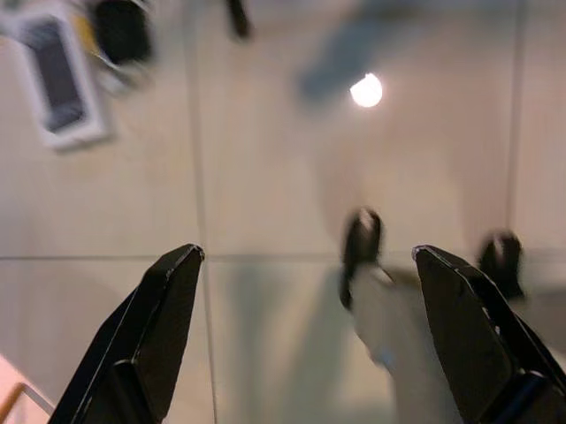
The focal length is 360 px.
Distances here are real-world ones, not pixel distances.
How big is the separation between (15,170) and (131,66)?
0.380 m

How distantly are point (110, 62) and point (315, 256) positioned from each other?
20.14 inches

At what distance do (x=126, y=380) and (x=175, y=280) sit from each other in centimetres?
2.4

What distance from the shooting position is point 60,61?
65.2 centimetres

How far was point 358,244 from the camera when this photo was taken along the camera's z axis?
2.173 feet

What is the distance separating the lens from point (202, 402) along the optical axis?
761mm

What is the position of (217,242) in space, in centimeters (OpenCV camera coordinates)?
(-13.5, 6.5, 71.0)

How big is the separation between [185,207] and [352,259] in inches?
13.35

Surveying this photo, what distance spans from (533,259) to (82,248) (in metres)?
0.907

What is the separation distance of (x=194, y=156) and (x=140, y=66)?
19.2 centimetres

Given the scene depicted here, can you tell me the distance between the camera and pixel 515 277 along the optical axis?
0.629m

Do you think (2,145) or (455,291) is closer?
(455,291)

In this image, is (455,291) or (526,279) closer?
(455,291)

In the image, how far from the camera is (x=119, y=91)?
690mm

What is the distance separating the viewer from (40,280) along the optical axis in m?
0.820

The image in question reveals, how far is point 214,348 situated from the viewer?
0.750 m

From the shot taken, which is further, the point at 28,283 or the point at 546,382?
the point at 28,283

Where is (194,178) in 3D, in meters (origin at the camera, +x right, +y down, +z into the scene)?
(-0.179, -0.059, 0.701)

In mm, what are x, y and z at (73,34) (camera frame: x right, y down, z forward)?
(-380, -313, 643)

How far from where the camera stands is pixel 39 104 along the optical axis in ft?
2.232

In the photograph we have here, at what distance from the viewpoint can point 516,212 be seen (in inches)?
24.79
